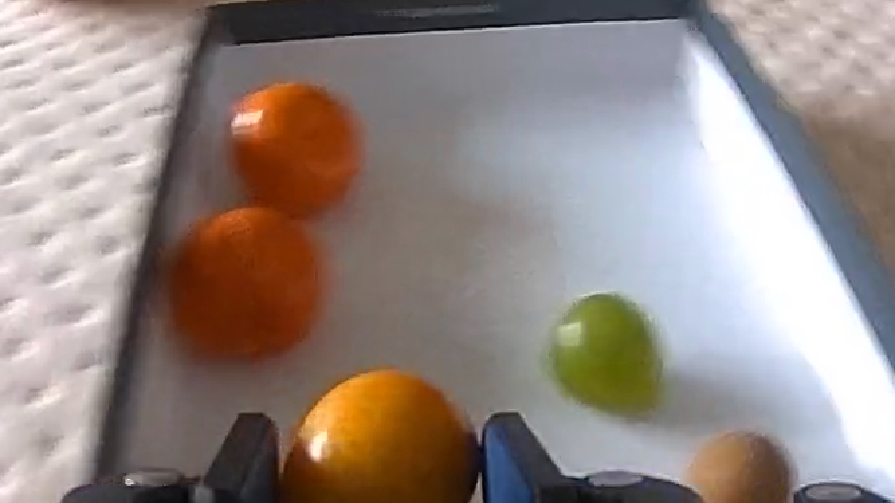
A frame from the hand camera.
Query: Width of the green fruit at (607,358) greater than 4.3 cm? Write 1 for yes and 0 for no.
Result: 0
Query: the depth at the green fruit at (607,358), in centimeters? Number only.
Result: 22.5
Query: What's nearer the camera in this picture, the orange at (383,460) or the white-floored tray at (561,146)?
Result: orange
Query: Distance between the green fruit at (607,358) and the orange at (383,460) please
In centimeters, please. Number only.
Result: 11.3
